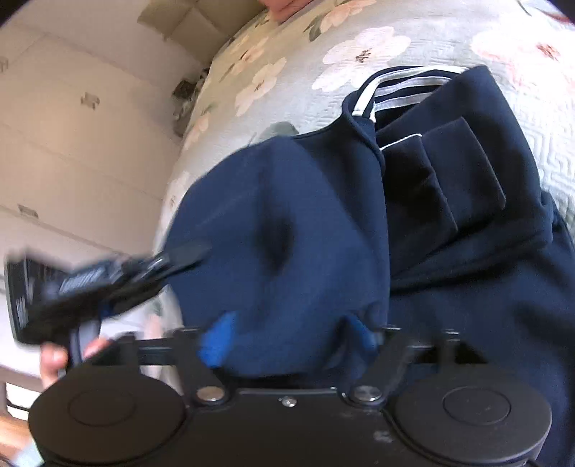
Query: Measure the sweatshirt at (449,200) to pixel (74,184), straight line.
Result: Roughly 1.599 m
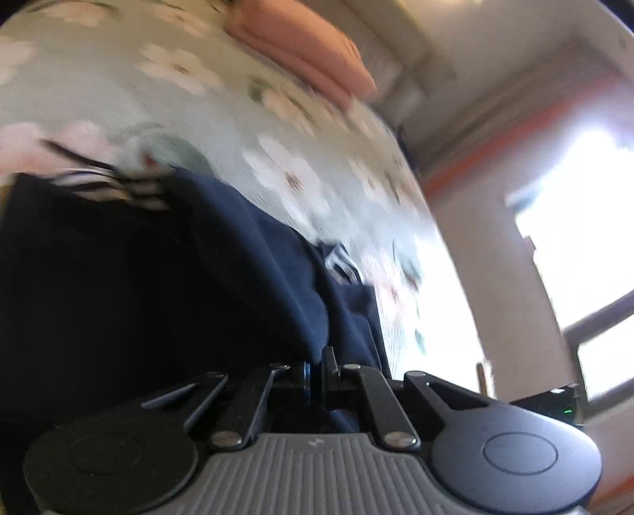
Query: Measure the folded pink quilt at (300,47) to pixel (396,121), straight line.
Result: Roughly 1.119 m
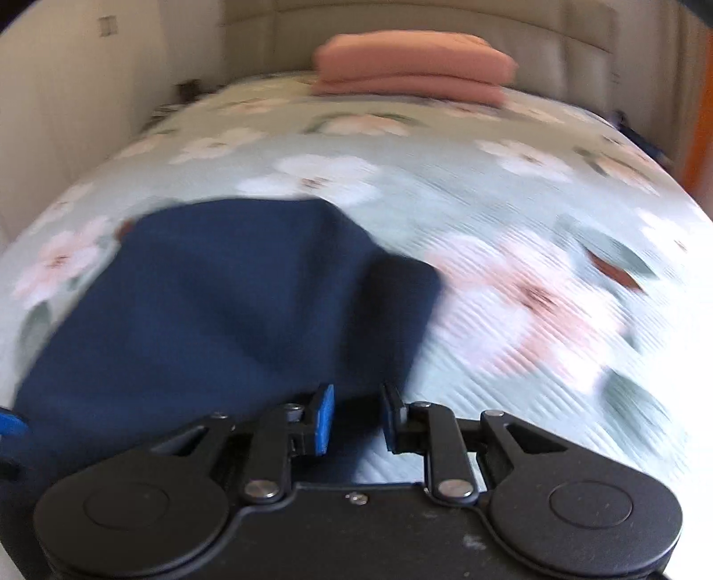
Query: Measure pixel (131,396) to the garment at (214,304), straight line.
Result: Roughly 0.063 m
